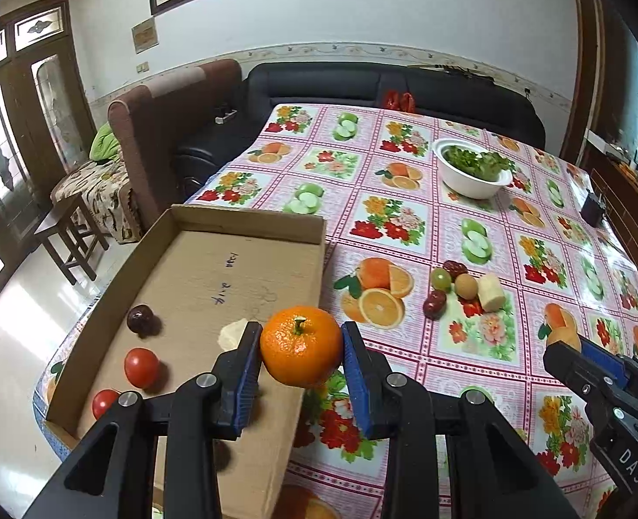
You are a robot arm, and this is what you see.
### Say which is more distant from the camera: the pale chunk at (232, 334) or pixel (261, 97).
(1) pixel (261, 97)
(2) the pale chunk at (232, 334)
1

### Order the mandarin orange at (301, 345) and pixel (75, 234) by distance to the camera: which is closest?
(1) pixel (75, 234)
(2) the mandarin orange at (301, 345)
2

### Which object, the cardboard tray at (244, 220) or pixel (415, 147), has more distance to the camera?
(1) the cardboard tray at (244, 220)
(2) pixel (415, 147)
2

